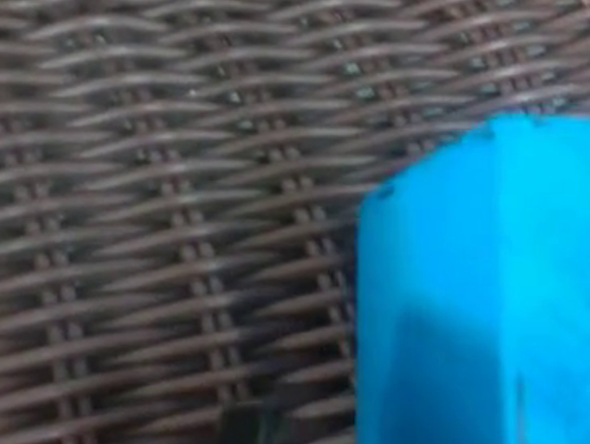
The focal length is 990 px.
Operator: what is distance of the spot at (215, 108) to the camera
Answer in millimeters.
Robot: about 166 millimeters
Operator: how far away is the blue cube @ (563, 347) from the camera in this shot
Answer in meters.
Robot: about 0.113 meters
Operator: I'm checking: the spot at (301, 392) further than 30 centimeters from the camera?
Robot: no
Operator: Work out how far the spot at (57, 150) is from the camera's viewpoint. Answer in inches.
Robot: about 6.2 inches
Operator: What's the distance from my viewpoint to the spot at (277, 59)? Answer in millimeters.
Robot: about 171 millimeters
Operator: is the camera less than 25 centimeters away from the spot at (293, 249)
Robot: yes
